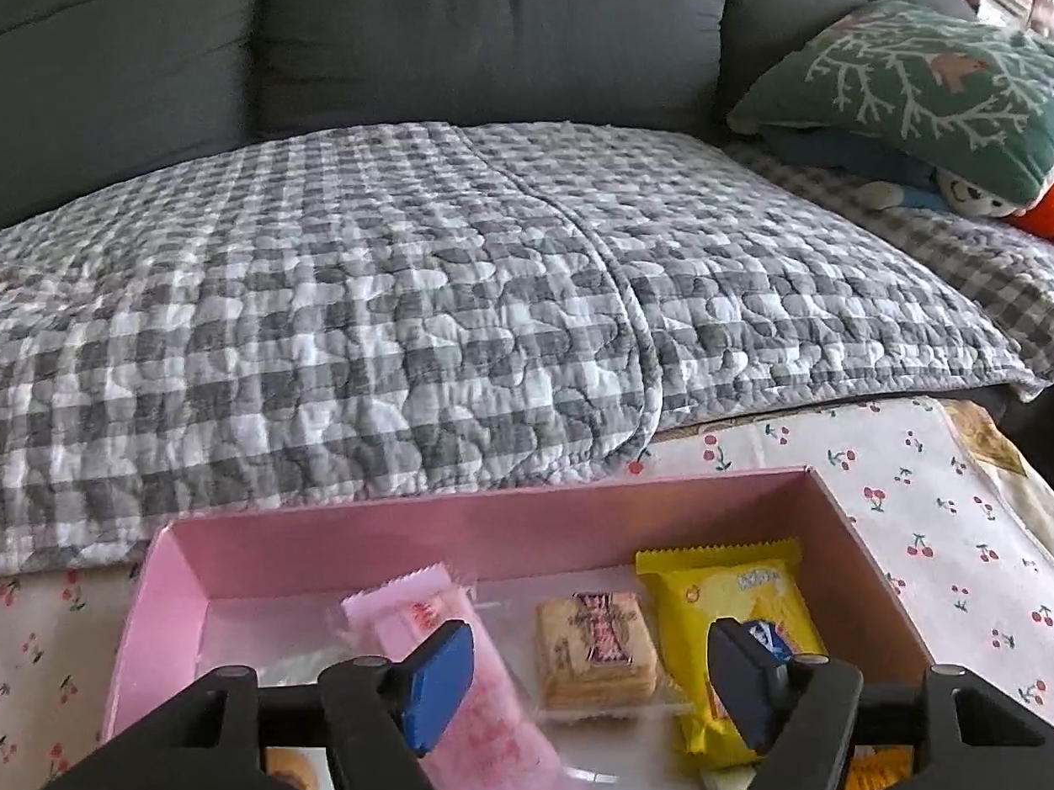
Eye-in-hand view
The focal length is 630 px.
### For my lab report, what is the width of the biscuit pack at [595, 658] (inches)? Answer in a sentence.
To fit around the biscuit pack at [595, 658], the fingers should spread 1.4 in.

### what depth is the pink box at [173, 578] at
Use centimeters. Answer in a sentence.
In this image, the depth of the pink box at [173, 578] is roughly 18.3 cm.

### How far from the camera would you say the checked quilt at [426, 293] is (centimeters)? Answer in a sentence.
The camera is separated from the checked quilt at [426, 293] by 26.4 cm.

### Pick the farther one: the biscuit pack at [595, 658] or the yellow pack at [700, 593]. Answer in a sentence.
As for the biscuit pack at [595, 658] and the yellow pack at [700, 593], the farther away is the yellow pack.

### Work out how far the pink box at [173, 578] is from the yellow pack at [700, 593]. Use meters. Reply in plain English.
Straight-line distance, the pink box at [173, 578] to the yellow pack at [700, 593]: 0.187 m.

